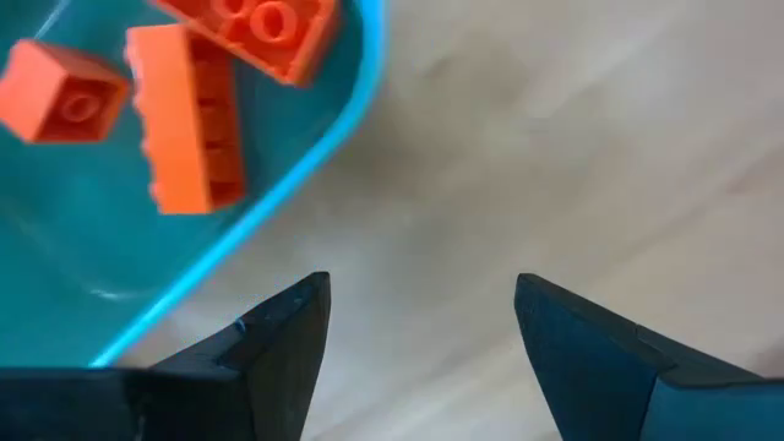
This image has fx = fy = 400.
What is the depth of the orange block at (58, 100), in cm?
16.1
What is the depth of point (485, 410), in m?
0.196
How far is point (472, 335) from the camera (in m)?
0.187
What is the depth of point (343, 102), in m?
0.166
